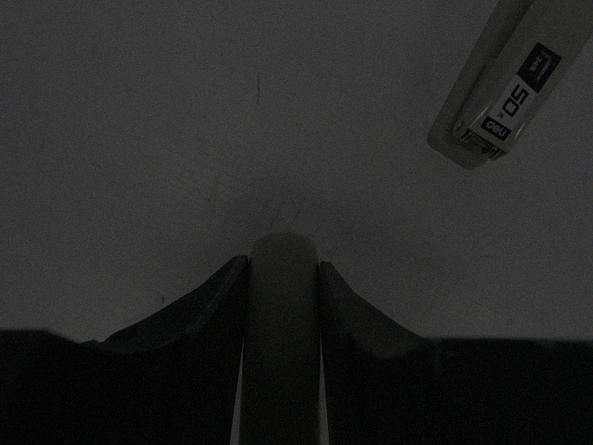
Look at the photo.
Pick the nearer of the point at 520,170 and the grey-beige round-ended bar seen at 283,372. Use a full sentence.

Out of the point at 520,170 and the grey-beige round-ended bar seen at 283,372, closest to the camera is the grey-beige round-ended bar seen at 283,372.

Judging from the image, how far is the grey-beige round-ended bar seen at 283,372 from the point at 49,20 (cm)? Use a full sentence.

The estimated distance from the point at 49,20 to the grey-beige round-ended bar seen at 283,372 is 19.3 cm.

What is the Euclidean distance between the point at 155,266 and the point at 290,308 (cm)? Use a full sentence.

From the point at 155,266 to the point at 290,308 it is 8.7 cm.

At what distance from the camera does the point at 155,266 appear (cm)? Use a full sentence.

The point at 155,266 lies at roughly 18.2 cm from the camera.

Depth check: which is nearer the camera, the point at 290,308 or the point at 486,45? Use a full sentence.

Between the point at 290,308 and the point at 486,45, the one closer to the camera is the point at 290,308.

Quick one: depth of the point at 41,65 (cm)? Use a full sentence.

The camera is separated from the point at 41,65 by 17.4 cm.

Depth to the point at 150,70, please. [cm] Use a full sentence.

From the lens, the point at 150,70 is about 17.8 cm away.

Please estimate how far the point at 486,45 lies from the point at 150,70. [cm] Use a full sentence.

The distance separating the point at 486,45 and the point at 150,70 is roughly 17.1 cm.

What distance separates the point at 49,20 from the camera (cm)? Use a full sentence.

By my estimate, the point at 49,20 is 17.3 cm from the camera.

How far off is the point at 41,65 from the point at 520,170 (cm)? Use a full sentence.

Taking depth into account, the point at 520,170 and the point at 41,65 are 25.1 cm apart.

